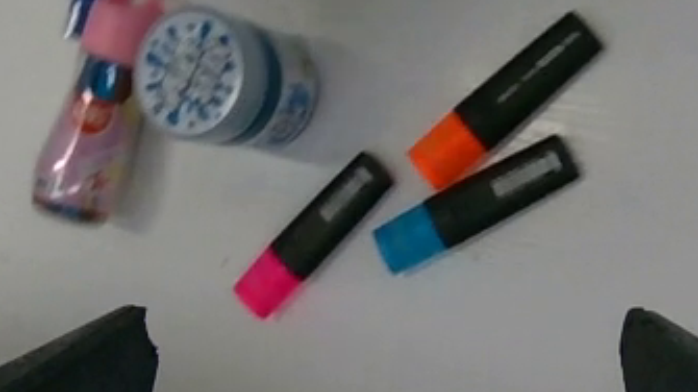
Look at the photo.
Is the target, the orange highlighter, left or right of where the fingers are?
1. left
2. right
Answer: 2. right
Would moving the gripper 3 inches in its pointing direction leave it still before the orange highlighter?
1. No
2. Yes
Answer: 2. Yes
